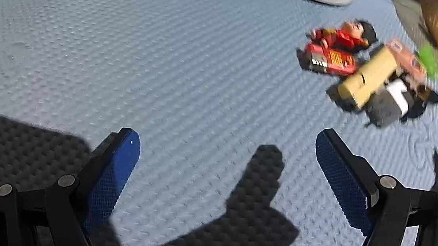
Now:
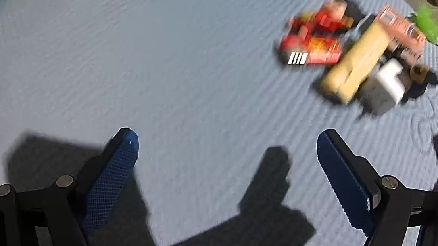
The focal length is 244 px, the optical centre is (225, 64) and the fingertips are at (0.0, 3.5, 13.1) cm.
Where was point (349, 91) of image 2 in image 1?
[361, 99]
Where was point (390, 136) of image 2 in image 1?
[391, 148]
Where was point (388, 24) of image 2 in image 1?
[396, 51]
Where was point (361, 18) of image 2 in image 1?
[373, 43]
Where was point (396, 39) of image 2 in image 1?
[402, 65]
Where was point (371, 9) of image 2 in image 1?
[381, 38]
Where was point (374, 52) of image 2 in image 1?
[383, 71]
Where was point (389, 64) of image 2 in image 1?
[396, 83]
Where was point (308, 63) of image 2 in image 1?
[328, 69]
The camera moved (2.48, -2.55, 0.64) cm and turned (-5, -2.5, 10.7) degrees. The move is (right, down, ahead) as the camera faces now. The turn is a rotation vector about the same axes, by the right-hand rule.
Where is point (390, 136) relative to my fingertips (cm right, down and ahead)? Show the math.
In image 1: (391, 148)
Lens distortion: too large to triangulate
Depth ≈ 14.2 cm
Right of the camera ≈ 12.1 cm
Down from the camera ≈ 5.3 cm
From the fingertips = (right, down, depth) − fingertips = (12.1, 5.3, 14.2) − (0.0, 3.5, 13.1) = (12.1, 1.8, 1.1) cm
If I closed now, would that point be between the fingertips? no
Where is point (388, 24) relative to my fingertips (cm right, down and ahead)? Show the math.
In image 1: (396, 51)
Lens distortion: too large to triangulate
Depth ≈ 18.1 cm
Right of the camera ≈ 14.6 cm
Down from the camera ≈ -3.6 cm
From the fingertips = (right, down, depth) − fingertips = (14.6, -3.6, 18.1) − (0.0, 3.5, 13.1) = (14.6, -7.1, 5.0) cm
If I closed now, would that point be between the fingertips? no
